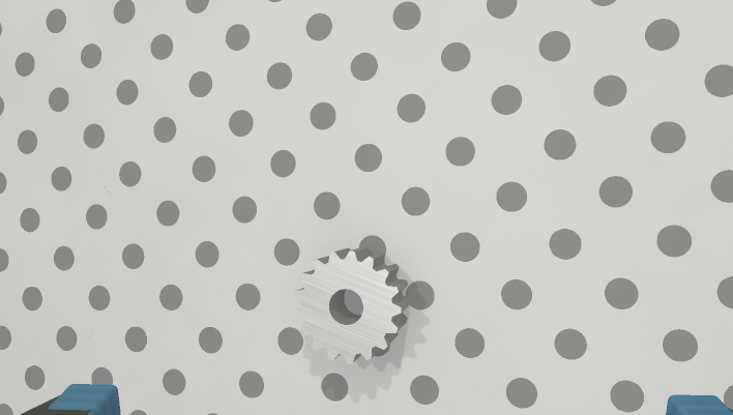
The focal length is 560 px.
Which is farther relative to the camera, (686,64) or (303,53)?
(303,53)

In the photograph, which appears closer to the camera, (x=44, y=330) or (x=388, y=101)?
(x=388, y=101)

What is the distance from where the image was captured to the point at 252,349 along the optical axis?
0.632 ft

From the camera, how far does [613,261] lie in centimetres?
16.2

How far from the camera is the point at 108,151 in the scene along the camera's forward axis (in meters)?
0.21

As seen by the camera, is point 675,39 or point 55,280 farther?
point 55,280

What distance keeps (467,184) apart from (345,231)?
4.3 centimetres

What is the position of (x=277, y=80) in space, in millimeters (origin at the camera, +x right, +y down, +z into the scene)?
(-30, -43, 189)

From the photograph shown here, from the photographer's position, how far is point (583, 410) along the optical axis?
0.540 ft

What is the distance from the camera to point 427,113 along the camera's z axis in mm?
176

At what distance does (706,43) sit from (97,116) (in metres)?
0.20

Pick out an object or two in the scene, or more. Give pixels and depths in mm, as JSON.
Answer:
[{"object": "gear", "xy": [334, 313], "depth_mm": 173}]

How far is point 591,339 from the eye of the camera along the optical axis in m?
0.16

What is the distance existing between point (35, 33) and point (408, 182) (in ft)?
0.51

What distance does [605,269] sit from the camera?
0.533 feet

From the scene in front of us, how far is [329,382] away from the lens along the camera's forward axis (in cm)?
18.5

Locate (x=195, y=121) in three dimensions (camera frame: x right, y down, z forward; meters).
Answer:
(-0.060, -0.030, 0.198)

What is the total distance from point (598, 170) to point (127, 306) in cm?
16.8
